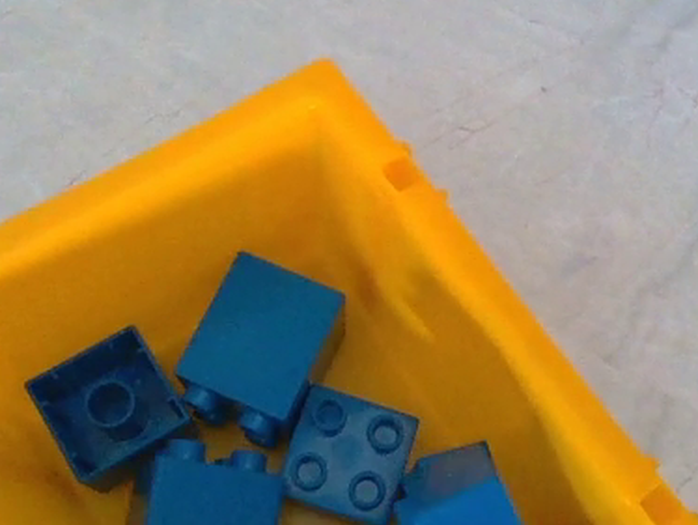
How wide must the gripper open to fit around the blue brick @ x=111, y=406?
Options: 31 millimetres | 15 millimetres
-> 31 millimetres
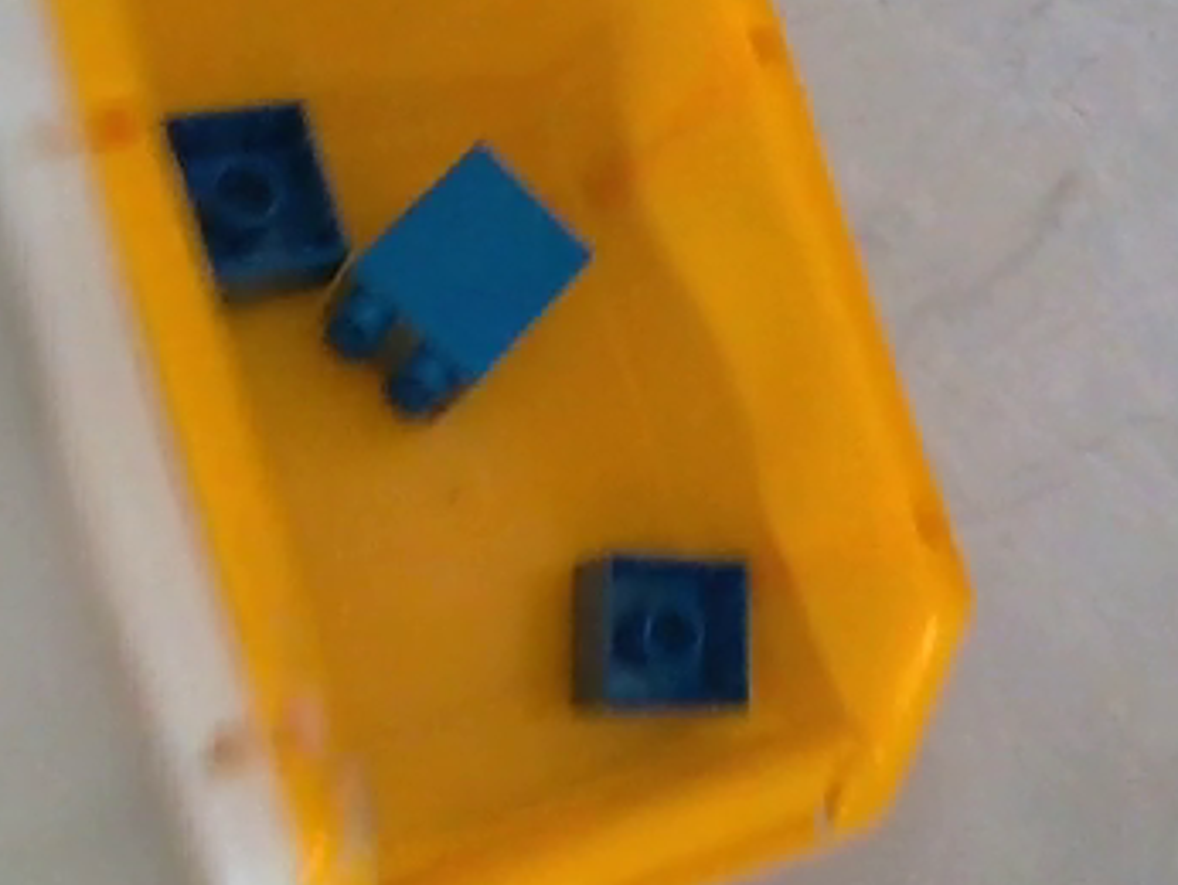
How wide must the gripper open to fit around the blue lego @ x=451, y=287?
Options: 30 millimetres | 64 millimetres
-> 30 millimetres
